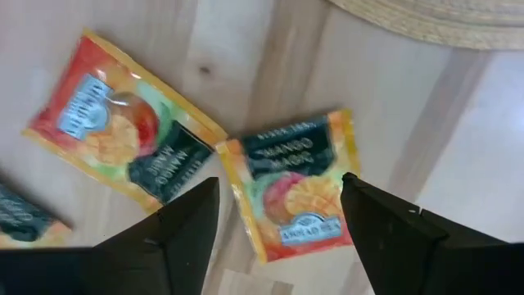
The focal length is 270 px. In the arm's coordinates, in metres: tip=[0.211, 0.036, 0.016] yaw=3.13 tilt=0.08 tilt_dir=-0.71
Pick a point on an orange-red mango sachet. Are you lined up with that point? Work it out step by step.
Orange-red mango sachet: pixel (296, 197)
Where the gripper would land: (284, 166)
Gap right in the image ≈ 0.007 m
Gap up in the image ≈ -0.017 m
Image right, in the arm's axes = (cos(yaw), sin(yaw)) = (cos(3.13), sin(3.13)) = (-1.000, 0.012)
Image up, in the arm's axes = (-sin(yaw), cos(yaw)) = (-0.012, -1.000)
Move = gap right × image right + gap up × image up = 0.007 × (-1.000, 0.012) + (-0.017) × (-0.012, -1.000) = (-0.007, 0.017) m
New position = tip + move = (0.211, 0.036) + (-0.007, 0.017) = (0.204, 0.053) m
Distance to move = √((-0.007)² + 0.017²) = 0.018 m
Lined up (within 0.02 m)? 0.018 < 0.02, so yes
